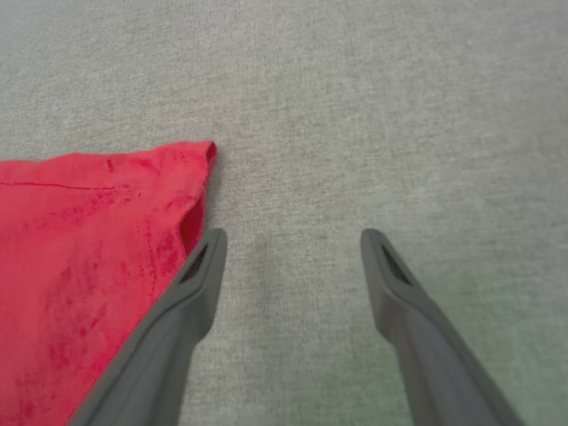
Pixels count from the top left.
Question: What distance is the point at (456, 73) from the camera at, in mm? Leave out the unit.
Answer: 137

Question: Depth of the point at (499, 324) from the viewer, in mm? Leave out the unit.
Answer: 103

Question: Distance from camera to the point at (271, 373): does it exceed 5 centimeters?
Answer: yes

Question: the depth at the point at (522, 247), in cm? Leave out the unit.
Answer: 10.9

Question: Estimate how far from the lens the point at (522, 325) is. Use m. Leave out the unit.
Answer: 0.102

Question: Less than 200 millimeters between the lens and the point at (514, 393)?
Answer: yes

